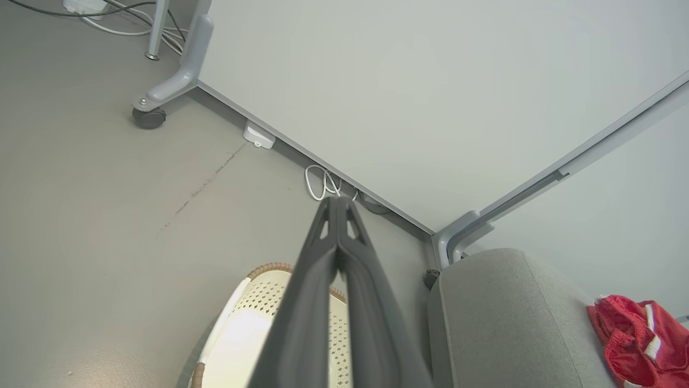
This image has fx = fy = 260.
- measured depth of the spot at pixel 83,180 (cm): 46.8
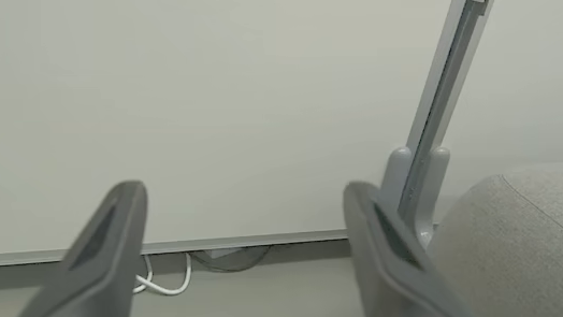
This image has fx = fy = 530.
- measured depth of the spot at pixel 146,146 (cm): 71.8
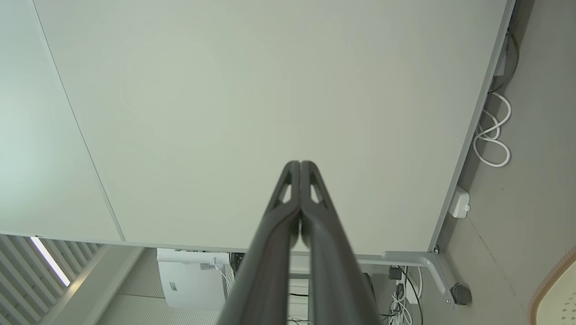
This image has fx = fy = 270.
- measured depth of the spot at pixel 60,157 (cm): 86.0
